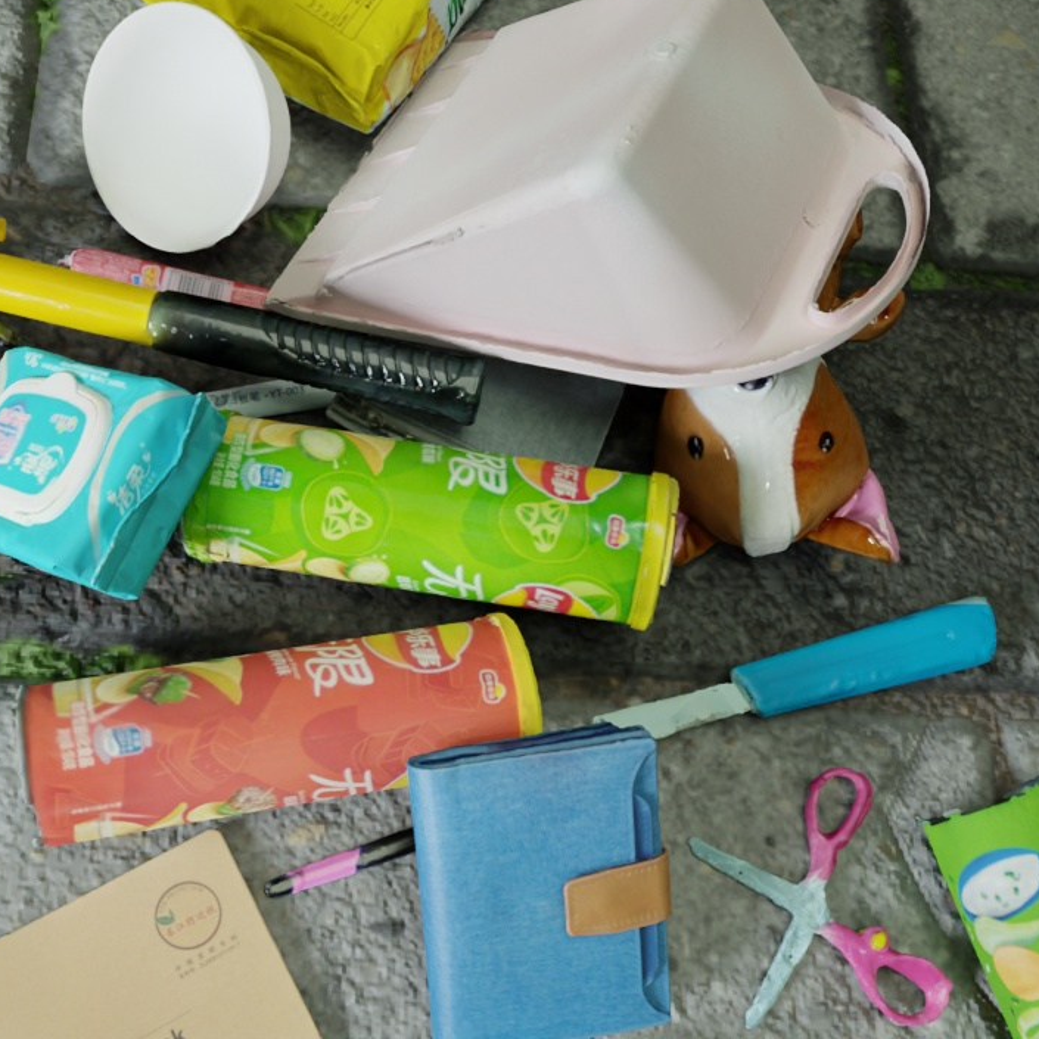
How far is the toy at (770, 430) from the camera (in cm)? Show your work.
Edges: (860, 212), (860, 555)
Actual size parallel to the image plane ~ 16.7 cm
Apparent size = 555 - 212 = 343 px
Focal length ~ 1350 px
Depth = focal length * actual size / apparent size = 1350 * 16.7 / 343 = 65.7 cm
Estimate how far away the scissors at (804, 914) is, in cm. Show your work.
Edges: (827, 769), (929, 1024)
Actual size parallel to the image plane ~ 12.6 cm
Apparent size = sqrt((929 - 827)**2 + (1024 - 769)**2) = 275 px
Depth = focal length * actual size / apparent size = 1350 * 12.6 / 275 = 61.9 cm
